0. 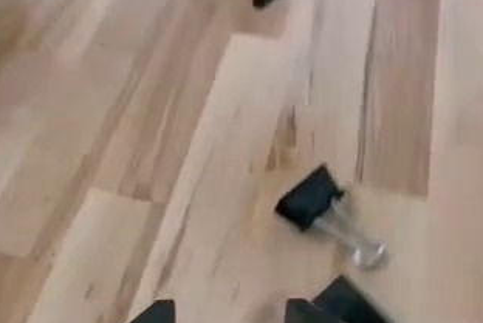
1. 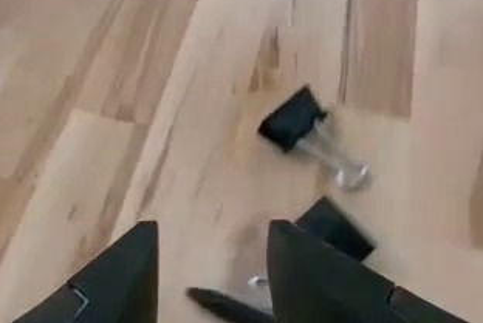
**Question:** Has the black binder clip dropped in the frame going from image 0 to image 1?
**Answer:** no

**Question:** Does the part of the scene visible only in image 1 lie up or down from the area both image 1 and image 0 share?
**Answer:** down

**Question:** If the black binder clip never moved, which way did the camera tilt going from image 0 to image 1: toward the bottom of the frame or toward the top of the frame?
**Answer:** toward the bottom of the frame

